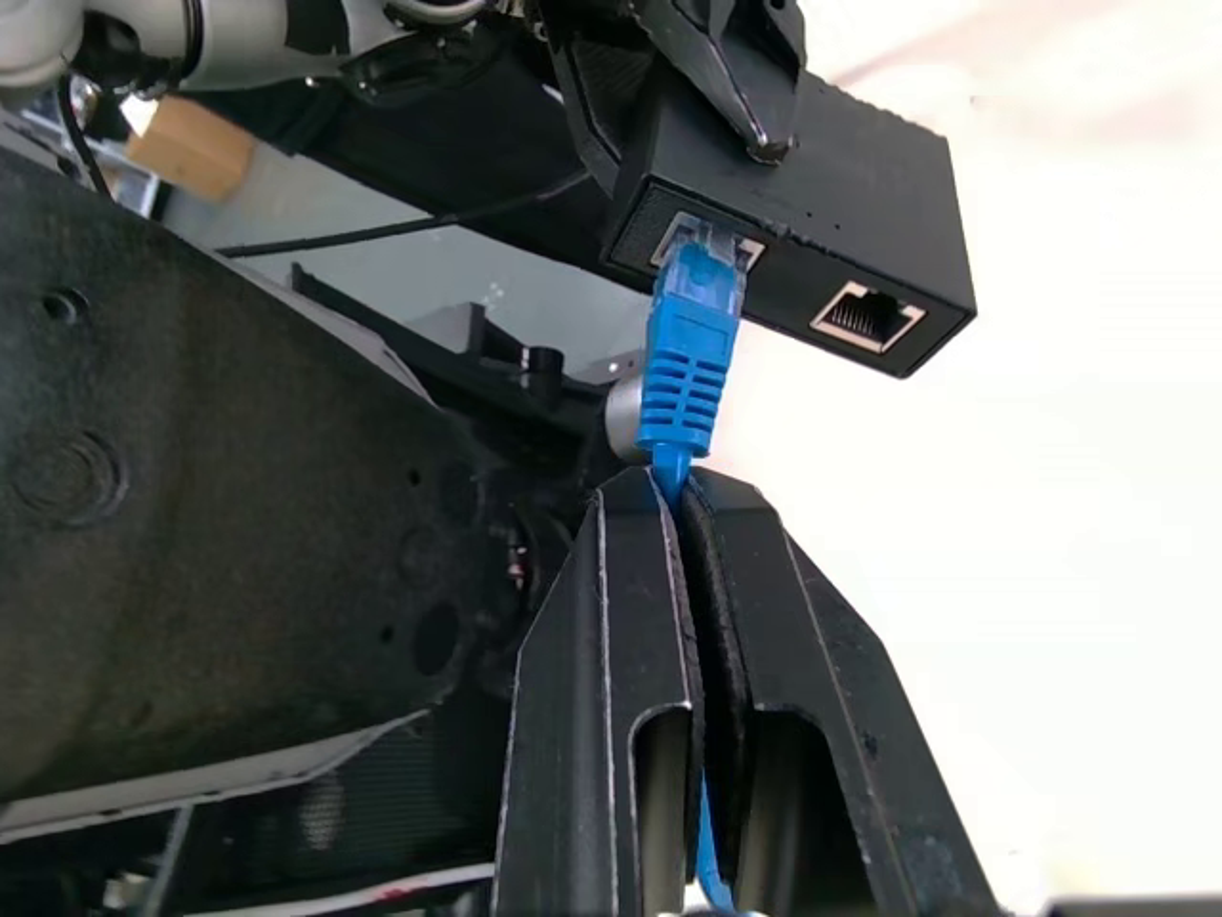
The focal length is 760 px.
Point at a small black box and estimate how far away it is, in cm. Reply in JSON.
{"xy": [860, 276], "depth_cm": 12.1}
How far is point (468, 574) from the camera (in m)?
0.306
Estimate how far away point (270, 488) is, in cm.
23.5
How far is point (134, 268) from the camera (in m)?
0.213
